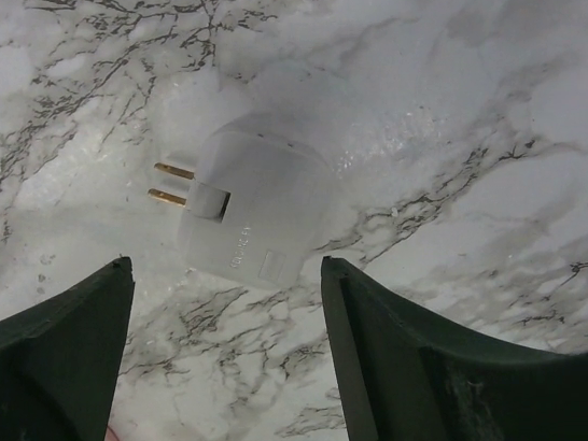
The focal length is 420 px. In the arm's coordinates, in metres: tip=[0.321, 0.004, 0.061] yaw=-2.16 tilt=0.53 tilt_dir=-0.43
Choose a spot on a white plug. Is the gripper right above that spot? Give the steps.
White plug: at (249, 207)
Spot straight below the gripper: (240, 231)
Offset right in the picture ≈ 0.004 m
Offset up in the picture ≈ 0.011 m
Picture right, in the arm's axes = (cos(yaw), sin(yaw)) = (cos(-2.16), sin(-2.16)) = (-0.556, -0.831)
Picture up, in the arm's axes = (-sin(yaw), cos(yaw)) = (0.831, -0.556)
Move = offset right × picture right + offset up × picture up = 0.004 × (-0.556, -0.831) + 0.011 × (0.831, -0.556) = (0.007, -0.009) m
Target = tip + move = (0.321, 0.004) + (0.007, -0.009) = (0.328, -0.005) m
Distance to move = √(0.007² + (-0.009)²) = 0.011 m
Lined up (within 0.02 m)? 0.011 < 0.02, so yes
